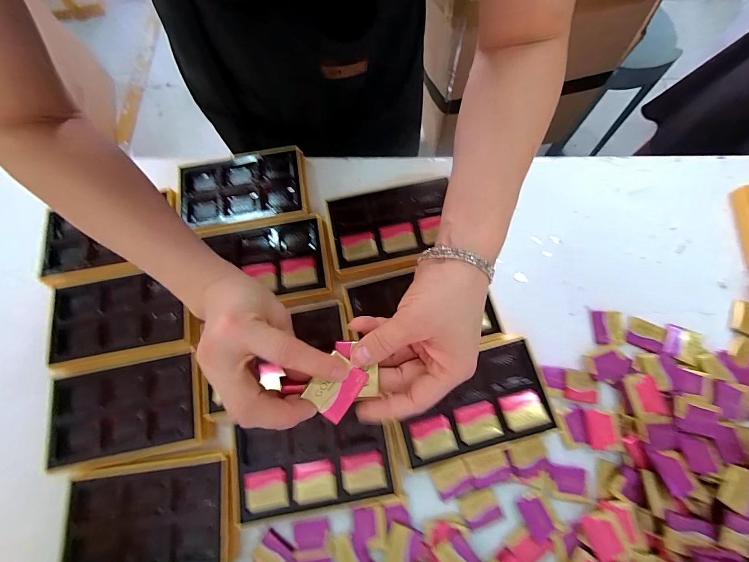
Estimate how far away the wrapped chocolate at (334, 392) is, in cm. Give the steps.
Edges: (359, 367), (323, 417)
Real size ≈ 4.2 cm
Size in the image = √((359 − 323)² + (417 − 367)²) = 62 px
Focal length ≈ 320 px
Distance from the camera = focal length × real size ÷ size in the image = 320 × 4.2 ÷ 62 = 21.7 cm
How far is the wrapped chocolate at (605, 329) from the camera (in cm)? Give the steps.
Edges: (591, 327), (623, 327)
Real size ≈ 3.7 cm
Size in the image = 623 − 591 = 32 px
Distance from the camera = focal length × real size ÷ size in the image = 320 × 3.7 ÷ 32 = 37.0 cm
